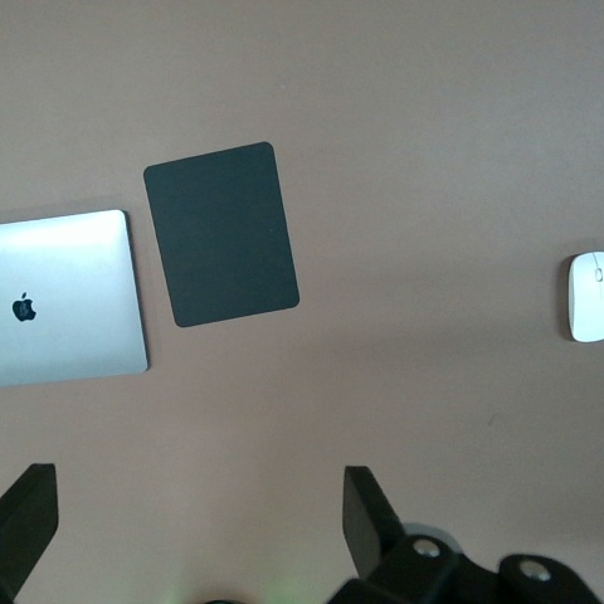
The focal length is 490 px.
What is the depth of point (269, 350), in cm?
63.9
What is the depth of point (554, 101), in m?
0.576
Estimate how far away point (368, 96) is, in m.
0.583
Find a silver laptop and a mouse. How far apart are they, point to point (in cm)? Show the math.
Silver laptop: at (23, 298), depth ≈ 63.3 cm
Mouse: at (594, 296), depth ≈ 58.7 cm
Gap across the image ≈ 71.2 cm
Depth gap = 63.3 - 58.7 = 4.6 cm
Total distance = √(gap across the image² + depth gap²) = √(71.2² + 4.6²) = 71.3 cm
